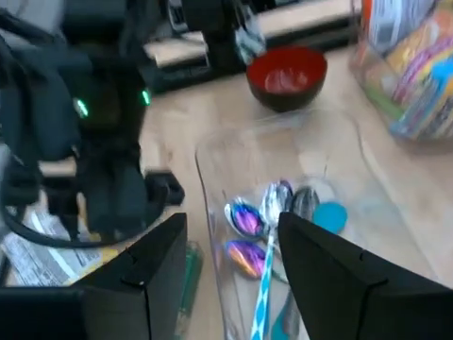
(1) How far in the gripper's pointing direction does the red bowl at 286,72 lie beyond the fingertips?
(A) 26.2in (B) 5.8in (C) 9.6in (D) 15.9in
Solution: D
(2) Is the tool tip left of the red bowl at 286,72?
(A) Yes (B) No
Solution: A
